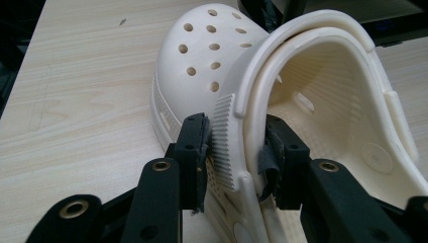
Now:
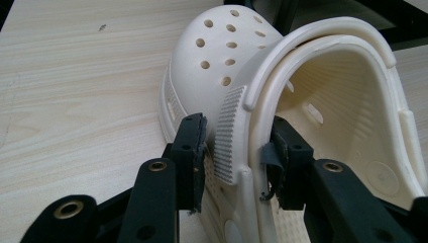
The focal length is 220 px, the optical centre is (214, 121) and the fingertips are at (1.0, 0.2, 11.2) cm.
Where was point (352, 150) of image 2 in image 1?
[346, 134]
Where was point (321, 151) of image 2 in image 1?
[316, 138]
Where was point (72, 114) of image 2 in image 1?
[95, 102]
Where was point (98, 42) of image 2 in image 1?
[119, 35]
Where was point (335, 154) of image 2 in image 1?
[330, 139]
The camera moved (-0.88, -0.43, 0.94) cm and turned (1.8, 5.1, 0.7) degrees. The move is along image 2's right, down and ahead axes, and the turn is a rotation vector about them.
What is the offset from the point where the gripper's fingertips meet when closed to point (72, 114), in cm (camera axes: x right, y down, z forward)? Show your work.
In image 1: (95, 102)
Lens distortion: small
Corrected for the turn = (95, 102) rotated by (-1.8, -5.1, -0.7) degrees = (68, 110)
Shift in x = 68 - 72 = -4 px, too small to triangulate
Estimated depth ~ 18.6 cm
Right of the camera = (x - centre x) * depth / focal length = (72 - 214) * 18.6 / 220 = -12.0 cm
Down from the camera = (y - centre y) * depth / focal length = (114 - 121) * 18.6 / 220 = -0.6 cm
From the fingertips = (right, down, depth) - fingertips = (-12.0, -0.6, 18.6) - (1.0, 0.2, 11.2) = (-13.0, -0.8, 7.4) cm
Between the fingers? no
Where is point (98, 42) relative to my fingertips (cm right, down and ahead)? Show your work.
In image 1: (119, 35)
Lens distortion: small
Corrected for the turn = (119, 35) rotated by (-1.8, -5.1, -0.7) degrees = (95, 41)
Shift in x = 95 - 98 = -3 px, too small to triangulate
Estimated depth ~ 25.0 cm
Right of the camera ~ -13.3 cm
Down from the camera ~ -9.1 cm
From the fingertips = (right, down, depth) - fingertips = (-13.3, -9.1, 25.0) - (1.0, 0.2, 11.2) = (-14.3, -9.3, 13.8) cm
Between the fingers? no
